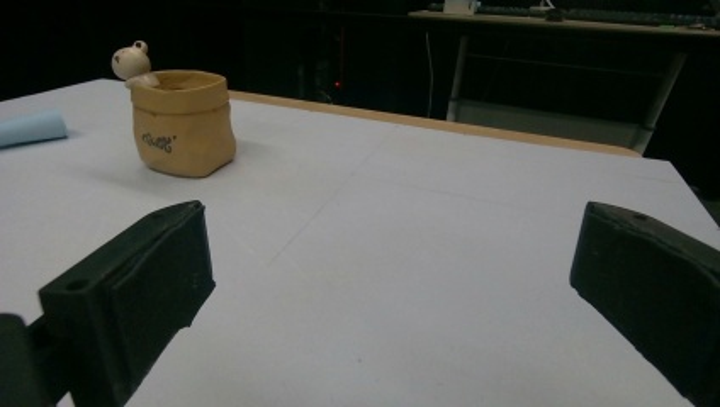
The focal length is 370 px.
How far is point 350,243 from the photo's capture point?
24.3cm

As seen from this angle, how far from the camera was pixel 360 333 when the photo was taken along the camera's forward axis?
182mm

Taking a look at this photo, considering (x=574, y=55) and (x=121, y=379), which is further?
(x=574, y=55)

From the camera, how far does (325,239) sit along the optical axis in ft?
0.808

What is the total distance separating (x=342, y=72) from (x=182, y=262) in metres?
1.921

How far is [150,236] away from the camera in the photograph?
0.068 meters

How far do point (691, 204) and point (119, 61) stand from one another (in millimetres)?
477

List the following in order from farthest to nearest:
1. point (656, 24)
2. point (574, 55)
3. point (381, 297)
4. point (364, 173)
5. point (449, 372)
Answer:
point (574, 55)
point (656, 24)
point (364, 173)
point (381, 297)
point (449, 372)

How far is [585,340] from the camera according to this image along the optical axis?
7.19 inches

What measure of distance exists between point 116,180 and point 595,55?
165.2 centimetres

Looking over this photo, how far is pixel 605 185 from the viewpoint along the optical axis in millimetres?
327

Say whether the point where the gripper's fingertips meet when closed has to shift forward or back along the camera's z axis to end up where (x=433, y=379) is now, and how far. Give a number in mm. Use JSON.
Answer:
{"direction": "forward", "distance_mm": 52}

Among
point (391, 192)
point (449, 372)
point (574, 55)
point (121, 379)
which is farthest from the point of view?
point (574, 55)

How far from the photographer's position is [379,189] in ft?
1.014

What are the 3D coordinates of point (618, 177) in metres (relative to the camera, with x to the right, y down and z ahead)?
(0.249, -0.025, 0.343)

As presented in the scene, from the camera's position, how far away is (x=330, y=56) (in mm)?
1847

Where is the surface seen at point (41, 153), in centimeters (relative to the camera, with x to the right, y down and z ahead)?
(-30.2, -4.8, 34.8)

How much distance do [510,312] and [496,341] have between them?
2.3 centimetres

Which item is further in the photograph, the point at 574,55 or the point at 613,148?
the point at 574,55

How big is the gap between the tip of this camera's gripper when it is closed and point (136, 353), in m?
0.071

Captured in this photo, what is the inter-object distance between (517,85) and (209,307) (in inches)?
64.99

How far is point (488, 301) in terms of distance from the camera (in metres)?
0.203

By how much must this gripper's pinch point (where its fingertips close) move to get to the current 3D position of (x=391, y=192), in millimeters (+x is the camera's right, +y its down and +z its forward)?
(20, -13, 194)

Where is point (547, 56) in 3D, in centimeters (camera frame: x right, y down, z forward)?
(77.0, -59.1, 145.9)

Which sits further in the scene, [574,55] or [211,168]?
[574,55]

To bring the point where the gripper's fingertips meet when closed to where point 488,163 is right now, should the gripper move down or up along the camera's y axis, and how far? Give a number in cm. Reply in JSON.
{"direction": "up", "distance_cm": 4.3}

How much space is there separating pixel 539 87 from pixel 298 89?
1.032 meters
